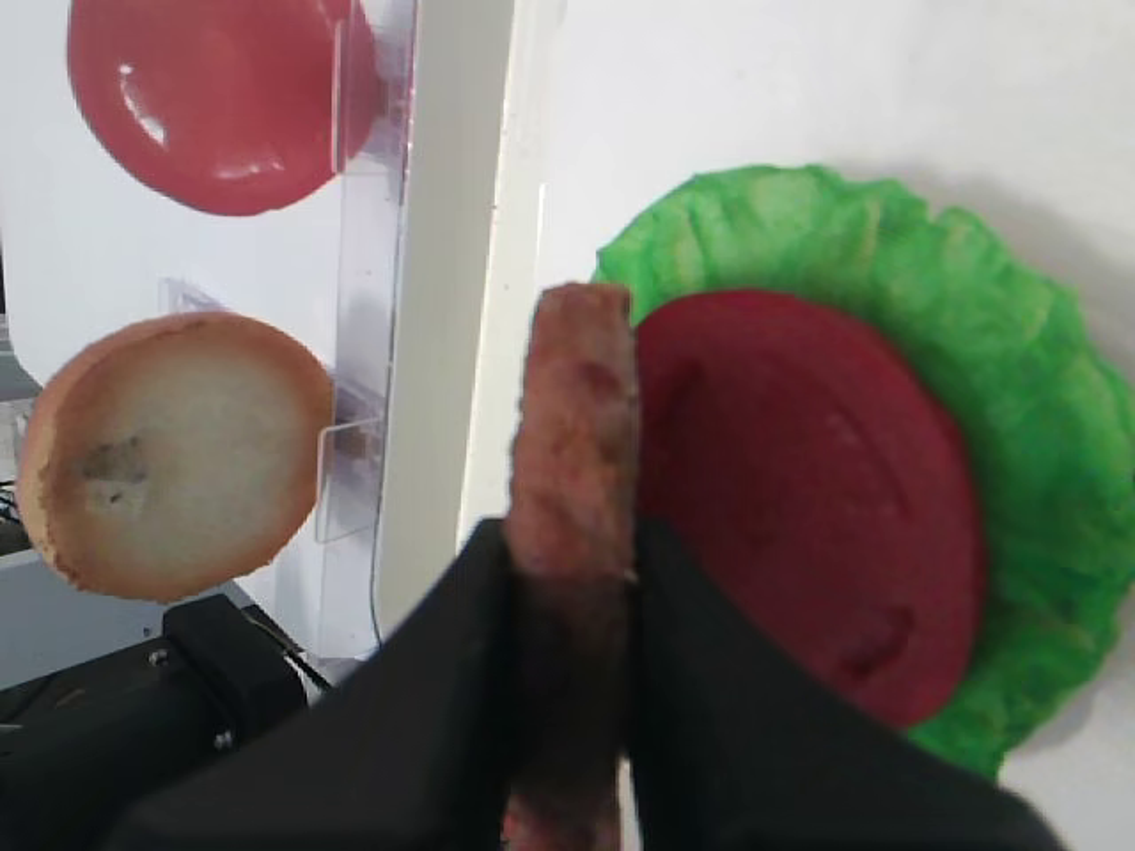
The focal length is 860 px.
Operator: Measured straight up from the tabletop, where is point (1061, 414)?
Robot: 0.024 m
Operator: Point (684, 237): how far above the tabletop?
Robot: 0.023 m
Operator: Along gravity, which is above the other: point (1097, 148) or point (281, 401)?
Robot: Point (281, 401)
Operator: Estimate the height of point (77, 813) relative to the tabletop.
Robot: 0.086 m
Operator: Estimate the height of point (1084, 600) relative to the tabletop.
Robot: 0.026 m
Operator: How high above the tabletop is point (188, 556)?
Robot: 0.062 m
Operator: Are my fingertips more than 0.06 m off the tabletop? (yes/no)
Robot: Yes
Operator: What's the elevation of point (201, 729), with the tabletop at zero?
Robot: 0.026 m
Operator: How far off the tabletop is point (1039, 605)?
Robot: 0.027 m
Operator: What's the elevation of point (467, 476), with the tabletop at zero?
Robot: 0.000 m
